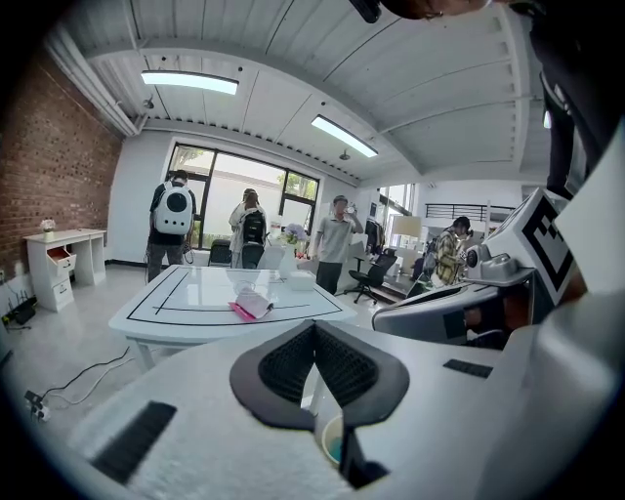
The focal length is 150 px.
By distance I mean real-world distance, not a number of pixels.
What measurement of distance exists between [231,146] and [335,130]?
216.5 cm

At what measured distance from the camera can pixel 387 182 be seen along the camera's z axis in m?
3.339

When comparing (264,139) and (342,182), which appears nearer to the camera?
(264,139)

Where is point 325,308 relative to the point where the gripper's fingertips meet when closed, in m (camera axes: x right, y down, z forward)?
(0.046, 0.190, 0.457)

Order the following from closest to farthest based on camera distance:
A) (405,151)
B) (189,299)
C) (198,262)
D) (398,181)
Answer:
(189,299) → (405,151) → (198,262) → (398,181)

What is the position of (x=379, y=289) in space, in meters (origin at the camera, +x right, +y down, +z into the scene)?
(1.456, 0.913, 2.985)

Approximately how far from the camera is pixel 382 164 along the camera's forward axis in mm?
2963

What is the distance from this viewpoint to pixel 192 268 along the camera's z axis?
69.4cm

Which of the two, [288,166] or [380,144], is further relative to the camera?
[288,166]

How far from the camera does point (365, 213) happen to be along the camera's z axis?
4.570m

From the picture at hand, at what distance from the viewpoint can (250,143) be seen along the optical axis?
99.53 inches

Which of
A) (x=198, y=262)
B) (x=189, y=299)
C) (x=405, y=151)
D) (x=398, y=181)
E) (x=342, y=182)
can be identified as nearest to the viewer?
(x=189, y=299)

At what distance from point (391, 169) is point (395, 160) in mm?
460

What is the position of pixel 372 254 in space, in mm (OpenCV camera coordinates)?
(1905, 218, 4477)

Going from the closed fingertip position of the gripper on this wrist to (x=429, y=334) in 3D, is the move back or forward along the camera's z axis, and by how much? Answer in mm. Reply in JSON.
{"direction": "back", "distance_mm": 24}

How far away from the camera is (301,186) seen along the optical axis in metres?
3.682

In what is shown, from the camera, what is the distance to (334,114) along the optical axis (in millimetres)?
1759

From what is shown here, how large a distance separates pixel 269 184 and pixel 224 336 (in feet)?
11.557

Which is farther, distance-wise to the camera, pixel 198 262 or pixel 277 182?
pixel 277 182

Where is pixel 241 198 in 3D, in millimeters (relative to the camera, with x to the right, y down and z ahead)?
(-1561, -1084, 3022)

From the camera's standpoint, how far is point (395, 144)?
76.62 inches

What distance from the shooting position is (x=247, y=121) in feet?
6.729

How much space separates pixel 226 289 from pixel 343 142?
3.054 m

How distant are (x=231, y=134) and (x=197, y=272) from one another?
307.7 cm

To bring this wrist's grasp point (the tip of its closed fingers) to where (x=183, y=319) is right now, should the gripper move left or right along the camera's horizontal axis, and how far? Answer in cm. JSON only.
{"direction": "left", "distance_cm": 36.6}

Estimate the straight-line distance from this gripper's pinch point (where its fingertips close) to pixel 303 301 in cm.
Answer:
52.1

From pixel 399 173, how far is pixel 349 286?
9.496ft
